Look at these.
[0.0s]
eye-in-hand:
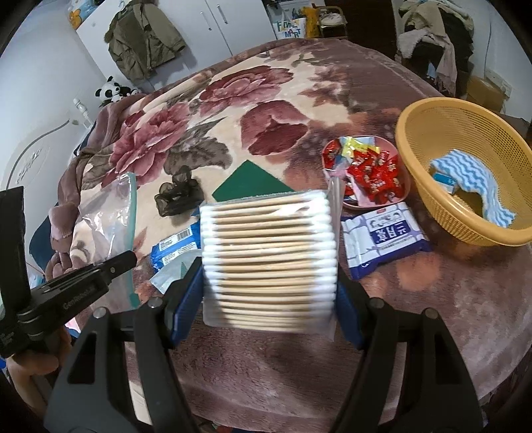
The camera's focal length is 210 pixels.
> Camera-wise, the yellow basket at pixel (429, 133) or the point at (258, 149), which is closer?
The yellow basket at pixel (429, 133).
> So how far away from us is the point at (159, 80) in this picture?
140.4cm.
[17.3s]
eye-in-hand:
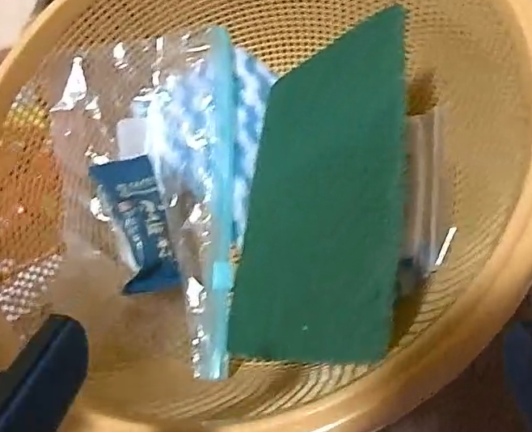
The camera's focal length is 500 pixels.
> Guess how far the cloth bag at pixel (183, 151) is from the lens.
26.7cm.
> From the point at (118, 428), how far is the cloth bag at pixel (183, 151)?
16.1cm.
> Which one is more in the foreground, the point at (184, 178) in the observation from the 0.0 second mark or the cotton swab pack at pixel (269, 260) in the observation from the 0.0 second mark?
The cotton swab pack at pixel (269, 260) in the observation from the 0.0 second mark.
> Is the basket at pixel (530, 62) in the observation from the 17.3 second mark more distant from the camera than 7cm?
Yes.
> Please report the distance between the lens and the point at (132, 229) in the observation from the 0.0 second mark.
18.9cm.
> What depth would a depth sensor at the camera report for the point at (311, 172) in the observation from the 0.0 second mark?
33.1cm.
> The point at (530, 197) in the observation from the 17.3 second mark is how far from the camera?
13.0cm.
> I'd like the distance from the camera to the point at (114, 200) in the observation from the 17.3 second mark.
25.8cm.
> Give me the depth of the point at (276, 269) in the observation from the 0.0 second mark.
9.6cm.
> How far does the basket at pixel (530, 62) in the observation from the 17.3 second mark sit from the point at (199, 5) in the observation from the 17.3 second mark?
19.7cm.
